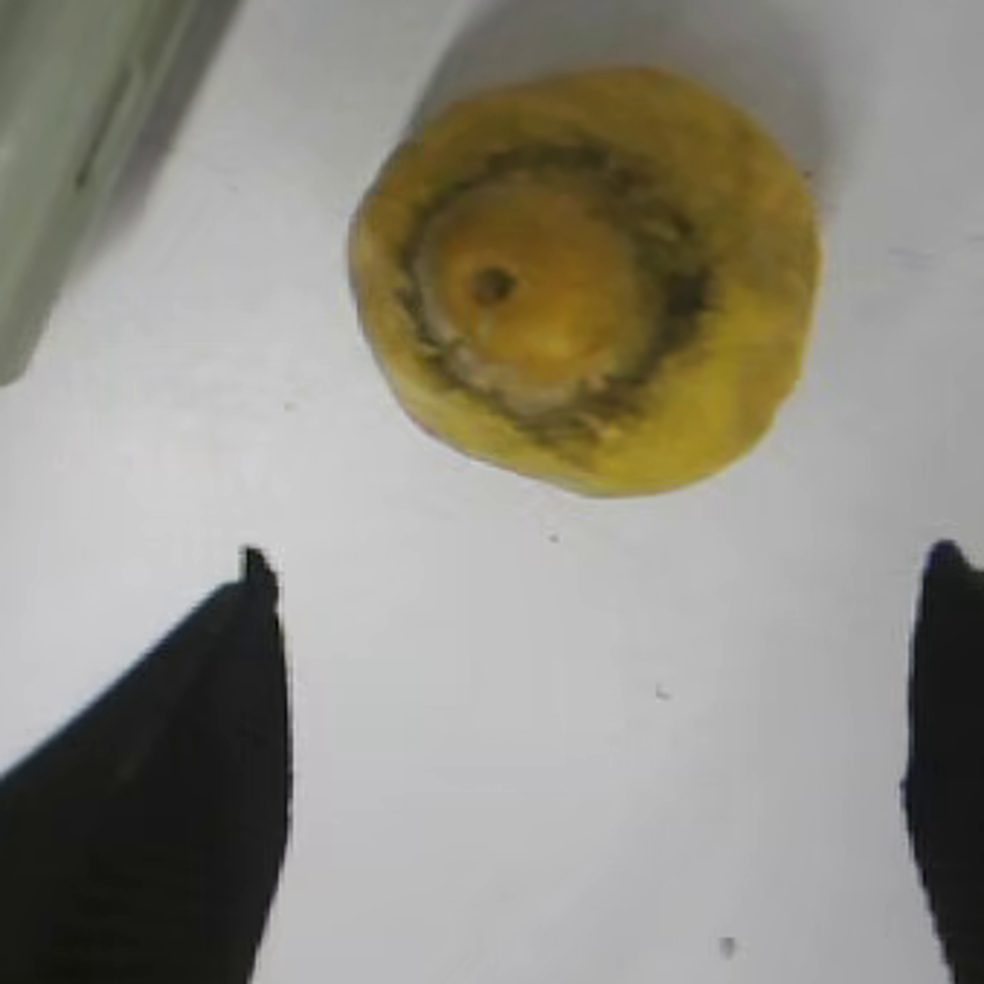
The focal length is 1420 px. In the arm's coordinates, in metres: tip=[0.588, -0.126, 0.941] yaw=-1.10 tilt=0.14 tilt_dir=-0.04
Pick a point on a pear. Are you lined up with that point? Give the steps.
Pear: at (587, 280)
Going straight down, the gripper lands at: (553, 402)
Offset right in the picture ≈ 0.004 m
Offset up in the picture ≈ 0.017 m
Picture right, in the arm's axes = (cos(yaw), sin(yaw)) = (cos(-1.10), sin(-1.10)) = (0.454, -0.891)
Picture up, in the arm's axes = (-sin(yaw), cos(yaw)) = (0.891, 0.454)
Move = offset right × picture right + offset up × picture up = 0.004 × (0.454, -0.891) + 0.017 × (0.891, 0.454) = (0.017, 0.004) m
Goal = tip + move = (0.588, -0.126) + (0.017, 0.004) = (0.605, -0.122) m
Length of the move = √(0.017² + 0.004²) = 0.017 m
Lined up (within 0.02 m)? 0.017 < 0.02, so yes
